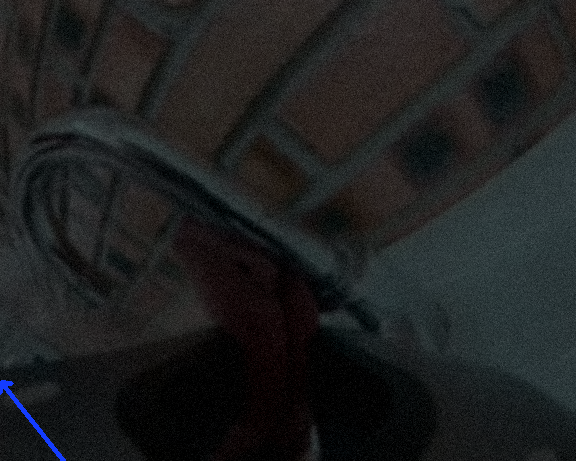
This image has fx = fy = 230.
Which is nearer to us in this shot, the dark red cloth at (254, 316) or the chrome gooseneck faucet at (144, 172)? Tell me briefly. I'd say the chrome gooseneck faucet.
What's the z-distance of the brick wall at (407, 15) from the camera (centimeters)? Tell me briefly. Its depth is about 7.8 centimetres.
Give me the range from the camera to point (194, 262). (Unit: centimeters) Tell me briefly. Its depth is about 9.5 centimetres.
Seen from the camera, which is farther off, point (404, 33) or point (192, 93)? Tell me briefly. That's point (192, 93).
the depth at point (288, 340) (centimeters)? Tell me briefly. It's 9.3 centimetres away.
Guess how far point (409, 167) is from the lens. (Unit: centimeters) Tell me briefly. Roughly 13.4 centimetres from the viewpoint.
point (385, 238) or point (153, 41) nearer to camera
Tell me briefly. Point (153, 41), I think.
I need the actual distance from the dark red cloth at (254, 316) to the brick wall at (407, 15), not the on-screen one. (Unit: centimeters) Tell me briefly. Looks like 16.1 centimetres.
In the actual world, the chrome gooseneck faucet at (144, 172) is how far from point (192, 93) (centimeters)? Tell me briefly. approx 8.4 centimetres
